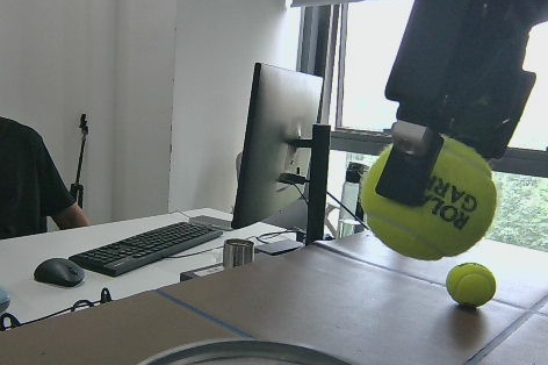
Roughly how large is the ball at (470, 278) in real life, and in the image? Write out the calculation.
Actual size ≈ 6.2 cm
Endpoints: (470, 263), (470, 306)
Apparent size = 306 - 263 = 43 px
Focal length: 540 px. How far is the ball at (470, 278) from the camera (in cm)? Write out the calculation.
Depth = focal length * actual size / apparent size = 540 * 6.2 / 43 = 77.9 cm
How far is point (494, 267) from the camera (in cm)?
101.1
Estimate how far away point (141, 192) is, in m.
2.539
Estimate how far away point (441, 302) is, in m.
0.817
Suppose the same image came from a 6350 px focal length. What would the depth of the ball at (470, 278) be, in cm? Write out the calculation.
Depth = focal length * actual size / apparent size = 6350 * 6.2 / 43 = 915.6 cm
